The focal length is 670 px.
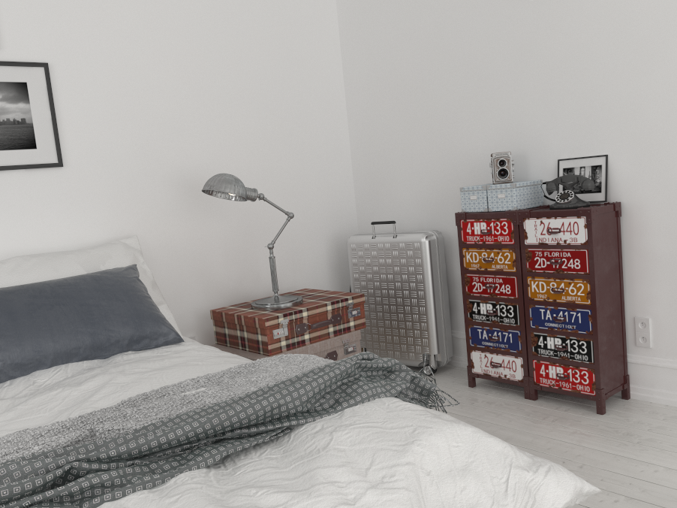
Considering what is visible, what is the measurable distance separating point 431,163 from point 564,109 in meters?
0.88

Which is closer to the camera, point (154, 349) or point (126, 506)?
point (126, 506)

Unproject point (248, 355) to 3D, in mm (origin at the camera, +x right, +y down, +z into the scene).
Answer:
(-439, 490, 3221)

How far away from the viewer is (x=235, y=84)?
3.83 m

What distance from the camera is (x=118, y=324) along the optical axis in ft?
8.83

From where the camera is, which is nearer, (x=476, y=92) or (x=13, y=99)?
(x=13, y=99)

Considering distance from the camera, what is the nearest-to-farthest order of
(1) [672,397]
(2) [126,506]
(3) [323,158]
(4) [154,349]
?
(2) [126,506], (4) [154,349], (1) [672,397], (3) [323,158]

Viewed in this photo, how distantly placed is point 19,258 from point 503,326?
228cm

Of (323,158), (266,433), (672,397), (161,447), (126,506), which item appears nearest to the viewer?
(126,506)

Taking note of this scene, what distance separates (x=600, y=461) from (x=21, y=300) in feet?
7.62

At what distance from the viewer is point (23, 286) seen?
2.68m

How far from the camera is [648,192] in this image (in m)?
2.98

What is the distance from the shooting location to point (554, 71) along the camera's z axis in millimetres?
3240

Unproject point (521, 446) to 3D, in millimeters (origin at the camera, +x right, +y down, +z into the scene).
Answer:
(756, 793, 2746)

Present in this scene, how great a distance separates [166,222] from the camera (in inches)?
140

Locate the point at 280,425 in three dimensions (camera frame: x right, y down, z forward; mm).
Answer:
(-151, 446, 1724)

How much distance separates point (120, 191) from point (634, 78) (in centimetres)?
250

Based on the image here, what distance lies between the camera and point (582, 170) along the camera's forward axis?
3187 millimetres

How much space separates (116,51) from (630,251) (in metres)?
2.68

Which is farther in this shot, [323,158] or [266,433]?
[323,158]

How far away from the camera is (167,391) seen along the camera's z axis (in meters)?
2.04

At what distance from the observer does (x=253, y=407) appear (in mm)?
1687

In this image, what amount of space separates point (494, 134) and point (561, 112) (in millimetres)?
398
